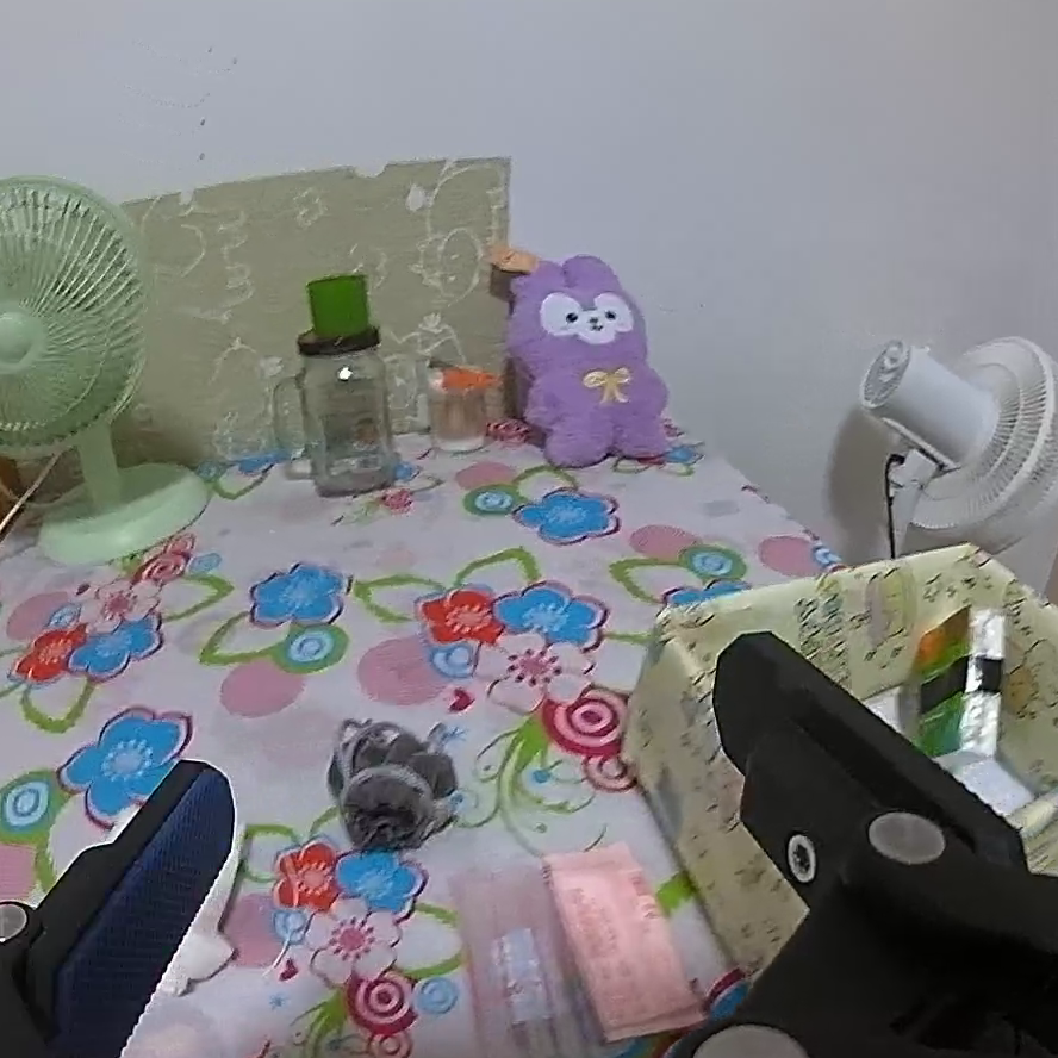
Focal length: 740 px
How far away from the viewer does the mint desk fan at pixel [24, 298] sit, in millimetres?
Approximately 398 mm.
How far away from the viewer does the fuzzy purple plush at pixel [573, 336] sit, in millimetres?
Approximately 663 mm.
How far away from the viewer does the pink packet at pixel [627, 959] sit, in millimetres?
Approximately 254 mm.
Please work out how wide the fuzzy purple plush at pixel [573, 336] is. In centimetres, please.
Approximately 11.9 cm.
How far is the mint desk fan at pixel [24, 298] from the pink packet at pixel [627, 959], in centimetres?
Approximately 53.6 cm.
